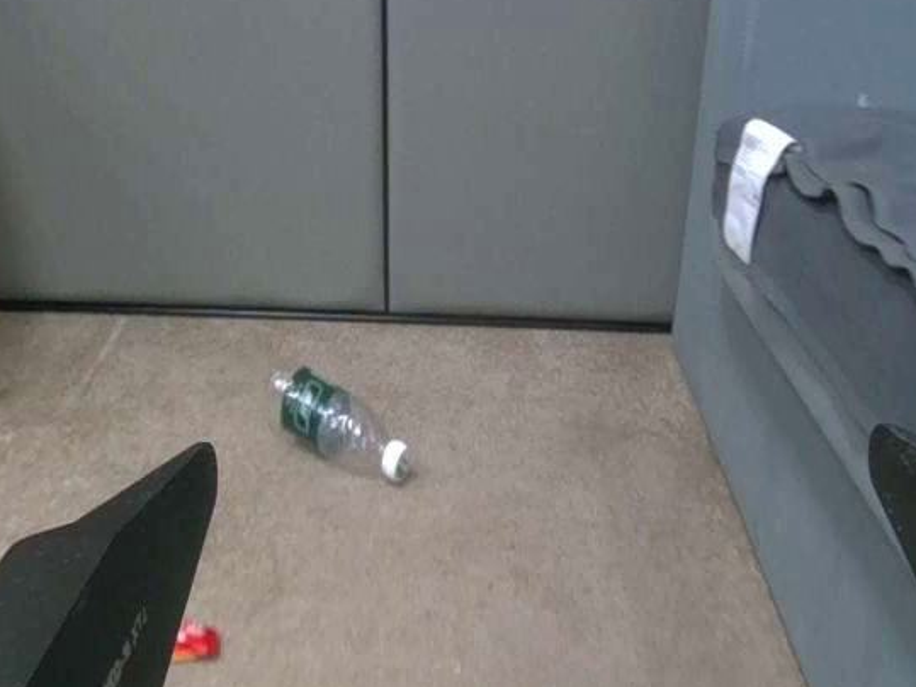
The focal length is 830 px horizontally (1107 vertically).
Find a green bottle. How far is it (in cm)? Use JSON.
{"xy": [340, 424], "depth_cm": 89.6}
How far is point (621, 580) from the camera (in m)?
0.80
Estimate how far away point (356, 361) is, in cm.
106.7
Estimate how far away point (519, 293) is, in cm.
112.7
